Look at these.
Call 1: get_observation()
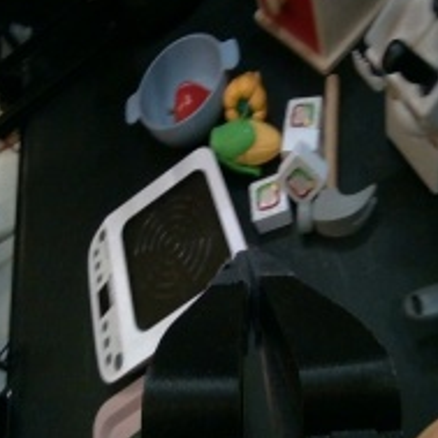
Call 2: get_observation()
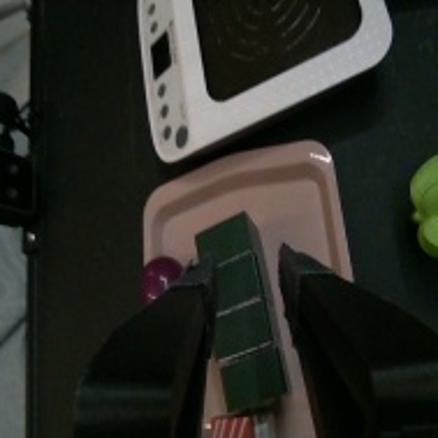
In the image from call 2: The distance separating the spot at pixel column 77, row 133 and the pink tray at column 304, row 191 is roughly 22.7 cm.
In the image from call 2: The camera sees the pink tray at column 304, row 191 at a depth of 26.0 cm.
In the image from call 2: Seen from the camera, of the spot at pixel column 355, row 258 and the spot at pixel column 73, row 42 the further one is the spot at pixel column 73, row 42.
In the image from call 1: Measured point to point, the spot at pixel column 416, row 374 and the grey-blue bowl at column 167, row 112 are 38.7 cm apart.
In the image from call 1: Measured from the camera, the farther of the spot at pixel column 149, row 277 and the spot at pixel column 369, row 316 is the spot at pixel column 149, row 277.
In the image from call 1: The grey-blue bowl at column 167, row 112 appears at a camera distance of 51.5 cm.
